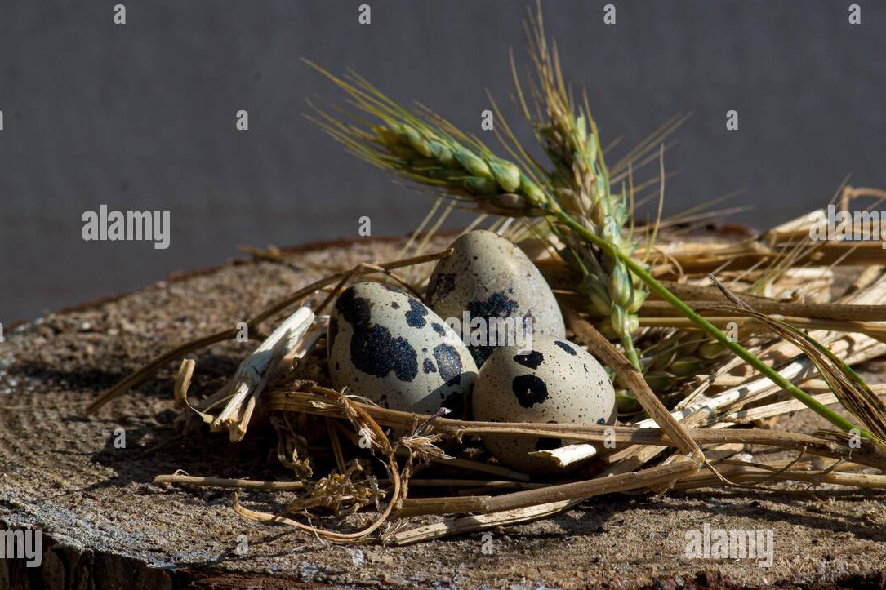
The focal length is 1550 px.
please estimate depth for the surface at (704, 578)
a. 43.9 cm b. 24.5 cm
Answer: b. 24.5 cm
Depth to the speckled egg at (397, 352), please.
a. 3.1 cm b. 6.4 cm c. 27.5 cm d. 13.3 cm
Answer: c. 27.5 cm
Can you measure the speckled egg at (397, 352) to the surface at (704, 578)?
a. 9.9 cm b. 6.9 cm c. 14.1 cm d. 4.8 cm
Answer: b. 6.9 cm
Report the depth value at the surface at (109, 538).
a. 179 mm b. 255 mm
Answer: b. 255 mm
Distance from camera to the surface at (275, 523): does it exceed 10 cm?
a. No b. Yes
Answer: b. Yes
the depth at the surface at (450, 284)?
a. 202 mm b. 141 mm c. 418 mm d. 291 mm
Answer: d. 291 mm
